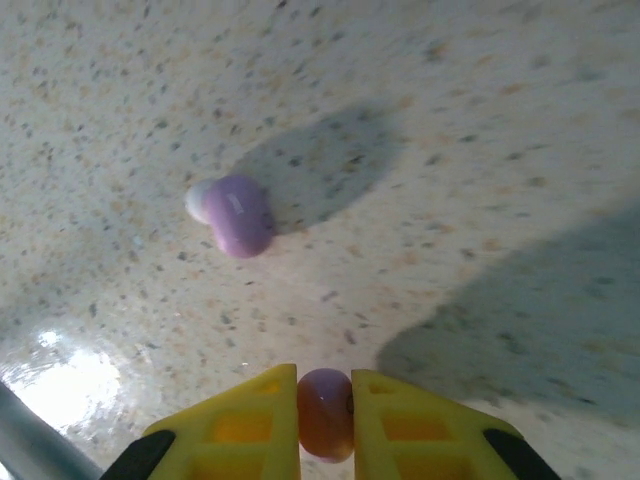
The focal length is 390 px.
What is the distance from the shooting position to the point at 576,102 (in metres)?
0.074

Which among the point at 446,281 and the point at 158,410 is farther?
the point at 158,410

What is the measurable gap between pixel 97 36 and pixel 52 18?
0.071 ft

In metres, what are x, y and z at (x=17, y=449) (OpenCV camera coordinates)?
(-0.138, 0.093, 0.176)

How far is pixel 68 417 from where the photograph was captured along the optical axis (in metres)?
0.156

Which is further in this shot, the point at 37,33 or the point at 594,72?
the point at 37,33

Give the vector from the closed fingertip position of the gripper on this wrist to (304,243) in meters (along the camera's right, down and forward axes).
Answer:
(-0.006, -0.035, 0.009)

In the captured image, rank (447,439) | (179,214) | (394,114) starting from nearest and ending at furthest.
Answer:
(447,439), (394,114), (179,214)

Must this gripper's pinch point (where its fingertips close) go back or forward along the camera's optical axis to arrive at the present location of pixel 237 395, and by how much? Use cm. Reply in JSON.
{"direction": "back", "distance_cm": 1.7}

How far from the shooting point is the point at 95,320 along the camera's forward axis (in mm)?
140

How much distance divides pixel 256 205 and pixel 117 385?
9.5 cm

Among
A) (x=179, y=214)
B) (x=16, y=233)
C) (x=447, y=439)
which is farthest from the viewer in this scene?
(x=16, y=233)

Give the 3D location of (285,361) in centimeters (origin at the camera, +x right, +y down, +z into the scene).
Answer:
(-1.0, 3.3, 11.0)

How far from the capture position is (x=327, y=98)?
94mm

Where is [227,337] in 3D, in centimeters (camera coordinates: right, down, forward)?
(-2.8, 2.8, 11.7)

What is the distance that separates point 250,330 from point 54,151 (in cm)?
9.5

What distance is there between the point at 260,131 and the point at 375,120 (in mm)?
31

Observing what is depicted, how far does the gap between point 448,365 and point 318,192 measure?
5.2 cm

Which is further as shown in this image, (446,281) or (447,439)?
(446,281)

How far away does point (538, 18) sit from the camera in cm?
7.5

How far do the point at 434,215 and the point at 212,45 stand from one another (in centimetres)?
7.4

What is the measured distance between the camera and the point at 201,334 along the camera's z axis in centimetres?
12.1

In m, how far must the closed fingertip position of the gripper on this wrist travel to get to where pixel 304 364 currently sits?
0.016

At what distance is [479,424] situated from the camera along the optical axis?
0.064 metres

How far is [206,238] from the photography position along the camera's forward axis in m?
0.115

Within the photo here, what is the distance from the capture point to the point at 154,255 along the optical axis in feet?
0.406

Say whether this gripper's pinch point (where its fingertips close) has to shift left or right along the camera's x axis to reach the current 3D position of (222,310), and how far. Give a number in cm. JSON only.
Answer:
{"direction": "left", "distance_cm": 3.1}
